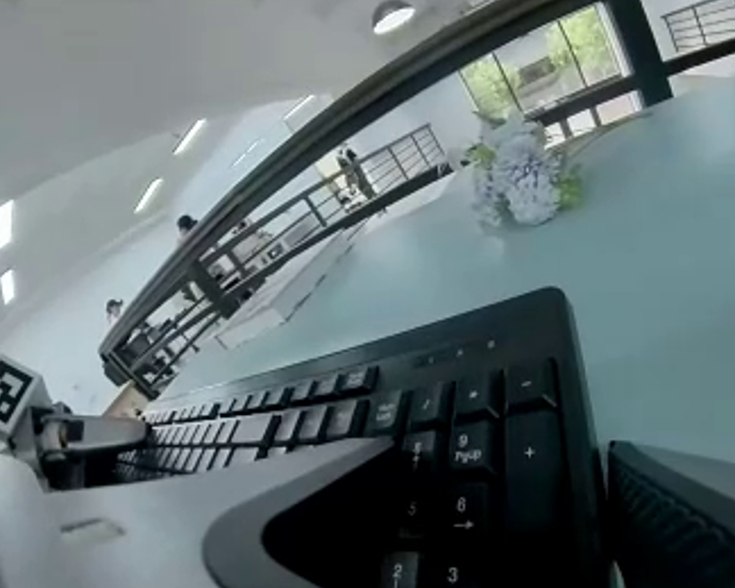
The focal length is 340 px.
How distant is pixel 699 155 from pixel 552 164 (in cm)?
13.1

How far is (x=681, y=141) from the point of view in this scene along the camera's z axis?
8.34 inches

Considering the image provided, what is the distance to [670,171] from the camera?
19.0cm

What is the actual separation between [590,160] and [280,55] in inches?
180.80

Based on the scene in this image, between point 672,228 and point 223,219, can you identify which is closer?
point 672,228

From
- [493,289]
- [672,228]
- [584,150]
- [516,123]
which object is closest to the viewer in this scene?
[672,228]

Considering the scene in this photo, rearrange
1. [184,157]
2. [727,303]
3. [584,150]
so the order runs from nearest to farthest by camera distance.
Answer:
[727,303] → [584,150] → [184,157]

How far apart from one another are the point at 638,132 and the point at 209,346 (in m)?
0.873

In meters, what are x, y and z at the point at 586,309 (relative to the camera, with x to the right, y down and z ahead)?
(0.113, 0.010, 0.154)

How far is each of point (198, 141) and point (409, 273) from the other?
5.748 meters

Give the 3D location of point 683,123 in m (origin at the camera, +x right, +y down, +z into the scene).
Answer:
(0.330, -0.194, 0.238)

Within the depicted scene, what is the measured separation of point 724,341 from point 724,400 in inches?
1.13

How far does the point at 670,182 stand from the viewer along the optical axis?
179 millimetres

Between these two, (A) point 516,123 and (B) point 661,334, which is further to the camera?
(A) point 516,123

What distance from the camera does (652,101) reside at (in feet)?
1.392

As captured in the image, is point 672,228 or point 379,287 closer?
point 672,228

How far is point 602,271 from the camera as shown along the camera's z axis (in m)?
0.166

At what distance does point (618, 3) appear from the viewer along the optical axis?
14.26 inches

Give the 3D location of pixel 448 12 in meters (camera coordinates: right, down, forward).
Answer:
(0.950, -4.542, 4.475)

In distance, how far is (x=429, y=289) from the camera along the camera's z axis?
0.988 ft

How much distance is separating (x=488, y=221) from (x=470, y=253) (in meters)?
0.054

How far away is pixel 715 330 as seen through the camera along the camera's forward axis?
0.291 ft

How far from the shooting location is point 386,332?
28.8cm
